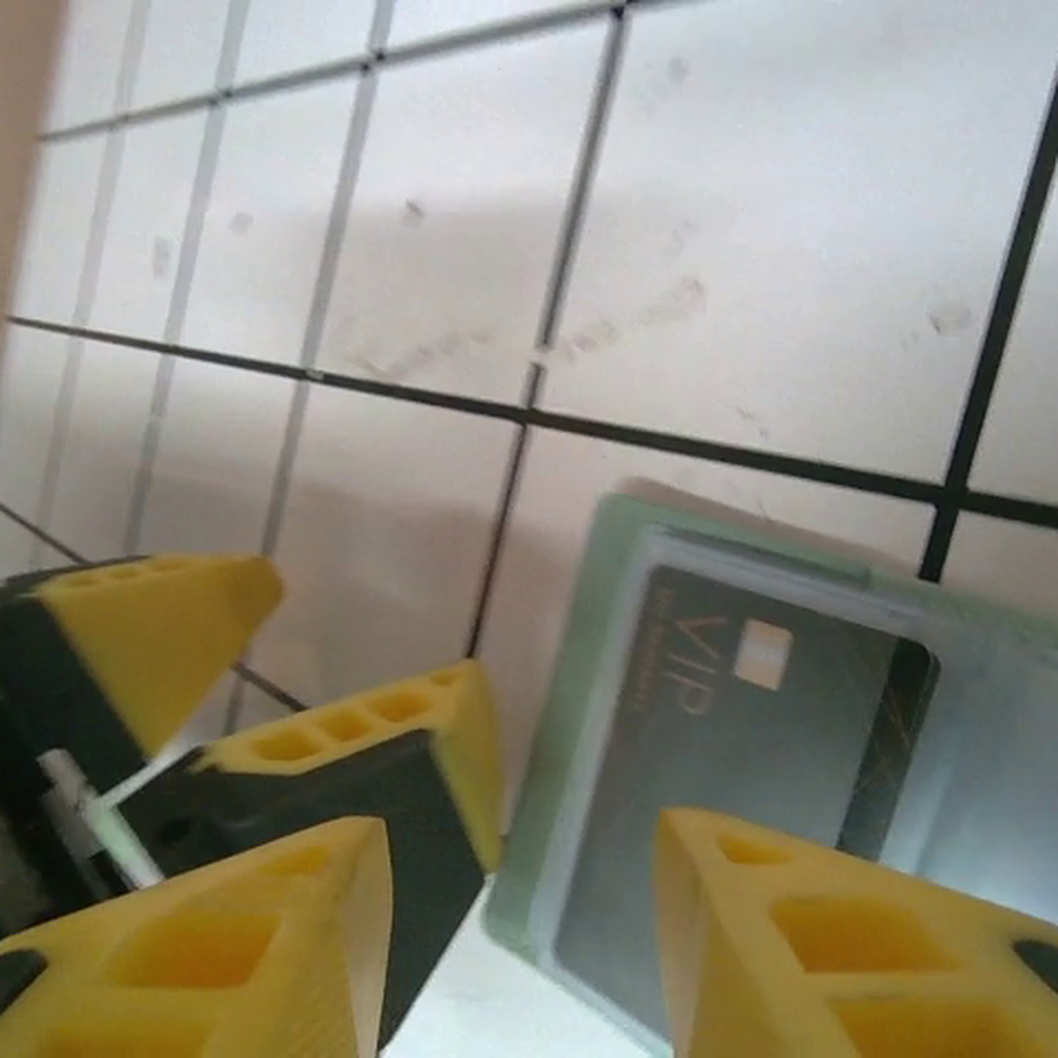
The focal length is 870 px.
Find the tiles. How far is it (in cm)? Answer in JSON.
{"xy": [457, 243], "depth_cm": 23.7}
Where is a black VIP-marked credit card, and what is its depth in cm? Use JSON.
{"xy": [743, 772], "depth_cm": 15.7}
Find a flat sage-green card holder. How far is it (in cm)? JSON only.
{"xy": [1030, 662], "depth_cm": 13.6}
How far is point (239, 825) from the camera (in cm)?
12.8
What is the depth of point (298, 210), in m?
0.294
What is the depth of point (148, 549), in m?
0.347
